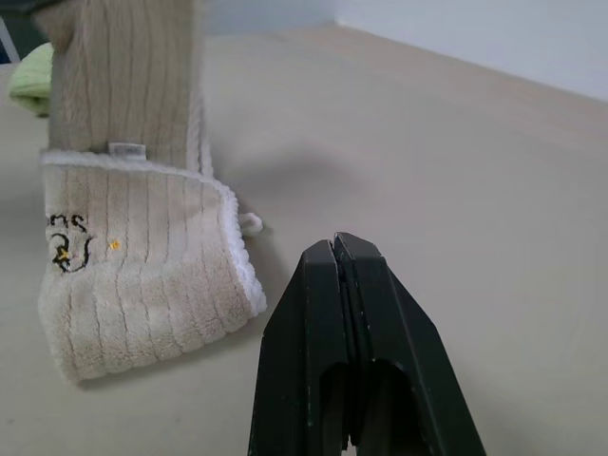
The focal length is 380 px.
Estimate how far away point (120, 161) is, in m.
0.232
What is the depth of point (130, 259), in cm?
19.8
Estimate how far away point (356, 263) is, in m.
0.075
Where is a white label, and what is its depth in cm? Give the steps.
Position in the image: (119, 149)
Endpoints: (109, 152), (145, 152)
Span in pixels = 145 − 109 = 36 px
True span ≈ 2.2 cm
Depth = focal length × true span / span in pixels = 380 × 2.2 / 36 = 23.2 cm
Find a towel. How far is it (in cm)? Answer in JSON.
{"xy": [24, 78], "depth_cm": 41.2}
